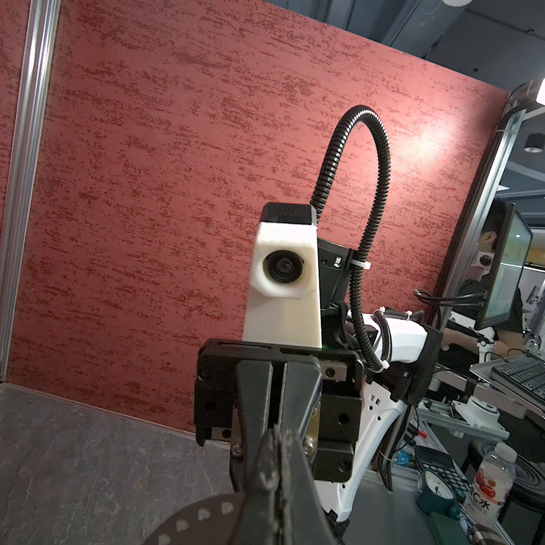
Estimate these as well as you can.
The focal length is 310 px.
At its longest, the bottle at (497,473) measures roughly 17.9cm.
